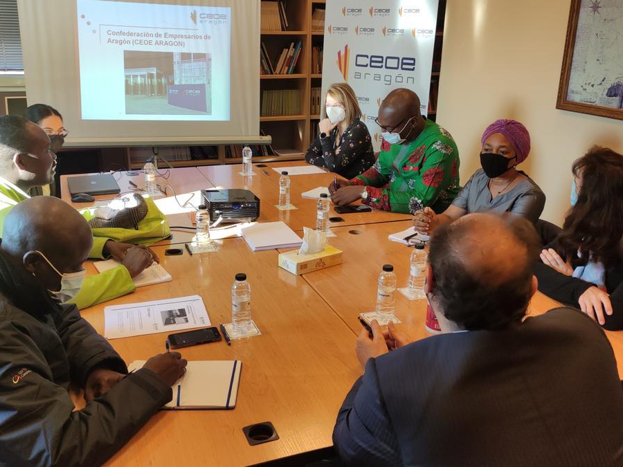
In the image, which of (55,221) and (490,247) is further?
(55,221)

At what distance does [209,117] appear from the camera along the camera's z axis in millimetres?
5204

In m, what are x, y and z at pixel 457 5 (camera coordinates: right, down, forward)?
(1.15, -1.78, 4.29)

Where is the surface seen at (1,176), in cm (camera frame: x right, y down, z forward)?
(-126, -23, 220)

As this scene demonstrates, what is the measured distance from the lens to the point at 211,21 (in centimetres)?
501

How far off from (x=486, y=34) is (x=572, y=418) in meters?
3.61

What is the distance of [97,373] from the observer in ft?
4.86

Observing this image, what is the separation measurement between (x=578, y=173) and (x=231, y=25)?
3.91m

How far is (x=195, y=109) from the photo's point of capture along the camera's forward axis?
513 centimetres

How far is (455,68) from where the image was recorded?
4424 mm

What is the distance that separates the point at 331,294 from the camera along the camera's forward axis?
2099 mm

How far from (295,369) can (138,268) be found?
906 mm

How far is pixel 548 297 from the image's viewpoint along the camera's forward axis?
2.11 m

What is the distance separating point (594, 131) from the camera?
3272mm

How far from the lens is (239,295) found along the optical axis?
1823 mm

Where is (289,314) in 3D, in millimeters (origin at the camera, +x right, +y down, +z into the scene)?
(-78, 286, 1931)

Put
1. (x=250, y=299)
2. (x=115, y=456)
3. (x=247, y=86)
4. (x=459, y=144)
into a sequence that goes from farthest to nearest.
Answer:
(x=247, y=86) → (x=459, y=144) → (x=250, y=299) → (x=115, y=456)

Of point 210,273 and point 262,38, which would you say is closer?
point 210,273

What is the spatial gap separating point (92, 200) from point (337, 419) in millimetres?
2453

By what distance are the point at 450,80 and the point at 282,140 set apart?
237cm

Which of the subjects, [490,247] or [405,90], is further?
[405,90]

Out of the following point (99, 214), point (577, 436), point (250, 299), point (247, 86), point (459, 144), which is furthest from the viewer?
point (247, 86)

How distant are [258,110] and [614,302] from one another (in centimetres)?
412
